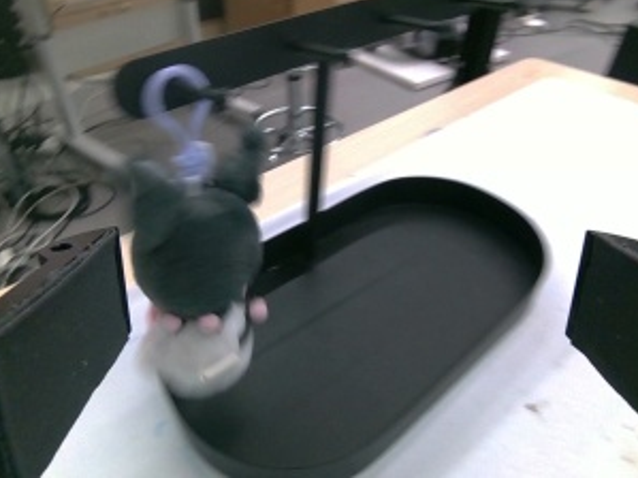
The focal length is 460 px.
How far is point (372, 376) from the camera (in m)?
0.288
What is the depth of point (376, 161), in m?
0.486
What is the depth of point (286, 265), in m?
0.359
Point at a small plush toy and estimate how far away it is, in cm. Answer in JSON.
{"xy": [195, 246], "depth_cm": 20.6}
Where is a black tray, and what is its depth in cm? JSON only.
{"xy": [393, 304], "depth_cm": 33.3}
